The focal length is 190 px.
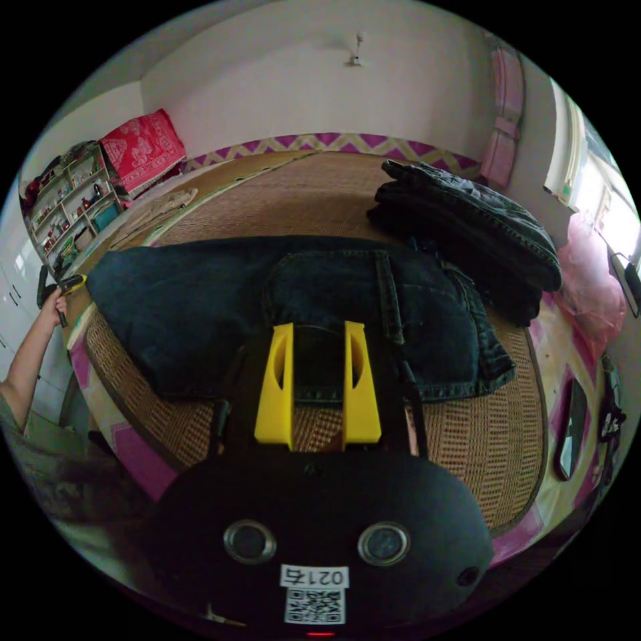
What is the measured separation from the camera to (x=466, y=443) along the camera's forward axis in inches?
5.56

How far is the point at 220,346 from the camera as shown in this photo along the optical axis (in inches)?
7.92

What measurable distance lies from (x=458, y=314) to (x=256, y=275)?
26.6 centimetres

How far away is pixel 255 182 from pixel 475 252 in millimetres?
796

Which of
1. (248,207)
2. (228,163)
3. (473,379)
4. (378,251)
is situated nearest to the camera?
(473,379)

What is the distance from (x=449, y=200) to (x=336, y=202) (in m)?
0.306

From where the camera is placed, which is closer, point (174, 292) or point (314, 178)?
point (174, 292)

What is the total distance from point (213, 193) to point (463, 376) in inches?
36.25

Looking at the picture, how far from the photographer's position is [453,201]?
21.5 cm

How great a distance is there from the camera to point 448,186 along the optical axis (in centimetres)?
21.0

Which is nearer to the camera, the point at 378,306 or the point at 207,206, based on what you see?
the point at 378,306

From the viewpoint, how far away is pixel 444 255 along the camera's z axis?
273 mm

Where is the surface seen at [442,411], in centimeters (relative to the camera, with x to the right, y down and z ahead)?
(12.8, 9.2, 16.4)

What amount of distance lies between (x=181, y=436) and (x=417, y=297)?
0.307m

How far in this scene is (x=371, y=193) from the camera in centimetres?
49.2

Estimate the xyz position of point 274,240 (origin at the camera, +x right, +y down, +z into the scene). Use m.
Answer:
(-0.084, -0.149, 0.312)

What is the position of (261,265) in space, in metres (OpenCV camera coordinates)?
(-0.092, -0.090, 0.274)

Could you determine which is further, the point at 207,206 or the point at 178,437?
the point at 207,206

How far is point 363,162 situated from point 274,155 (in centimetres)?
74.7

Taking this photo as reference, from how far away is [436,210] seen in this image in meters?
0.245

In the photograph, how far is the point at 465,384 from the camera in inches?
5.89

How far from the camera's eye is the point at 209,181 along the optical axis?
776 millimetres

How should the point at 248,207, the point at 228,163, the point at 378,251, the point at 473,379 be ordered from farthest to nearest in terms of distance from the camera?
the point at 228,163, the point at 248,207, the point at 378,251, the point at 473,379
